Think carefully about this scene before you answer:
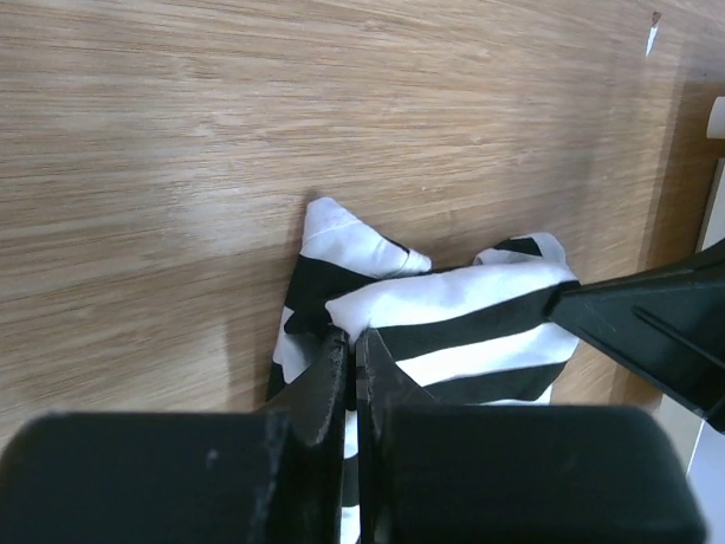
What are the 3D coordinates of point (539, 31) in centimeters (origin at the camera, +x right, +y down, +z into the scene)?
(8.3, -11.3, 21.6)

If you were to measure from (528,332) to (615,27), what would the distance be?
18.5cm

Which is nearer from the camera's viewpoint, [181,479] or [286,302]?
[181,479]

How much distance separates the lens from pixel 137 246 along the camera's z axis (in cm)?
12.8

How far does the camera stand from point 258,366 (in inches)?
6.47

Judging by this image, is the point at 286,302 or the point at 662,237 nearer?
the point at 286,302

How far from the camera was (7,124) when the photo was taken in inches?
4.07

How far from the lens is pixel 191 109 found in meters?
0.127

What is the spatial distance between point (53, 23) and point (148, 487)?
0.116 m

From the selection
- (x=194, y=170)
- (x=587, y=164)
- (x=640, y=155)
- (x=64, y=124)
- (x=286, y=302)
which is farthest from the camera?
(x=640, y=155)

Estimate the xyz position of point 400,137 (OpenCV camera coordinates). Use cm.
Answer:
(1.5, -5.2, 17.9)

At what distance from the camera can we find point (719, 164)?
0.444m

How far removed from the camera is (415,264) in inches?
6.89

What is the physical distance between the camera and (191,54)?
4.87 inches

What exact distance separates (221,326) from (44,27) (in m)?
0.090

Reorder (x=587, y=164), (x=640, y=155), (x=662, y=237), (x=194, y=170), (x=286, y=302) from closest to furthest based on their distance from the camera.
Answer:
1. (x=194, y=170)
2. (x=286, y=302)
3. (x=587, y=164)
4. (x=640, y=155)
5. (x=662, y=237)

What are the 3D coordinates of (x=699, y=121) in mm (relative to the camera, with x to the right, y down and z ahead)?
(280, -125, 381)

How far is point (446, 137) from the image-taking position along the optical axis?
19.5cm

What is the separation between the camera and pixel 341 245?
16.3 centimetres

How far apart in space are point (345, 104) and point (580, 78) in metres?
0.160

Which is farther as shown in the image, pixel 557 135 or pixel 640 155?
pixel 640 155

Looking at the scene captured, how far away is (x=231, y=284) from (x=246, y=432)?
0.402 ft

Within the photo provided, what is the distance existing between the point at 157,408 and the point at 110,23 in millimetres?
108
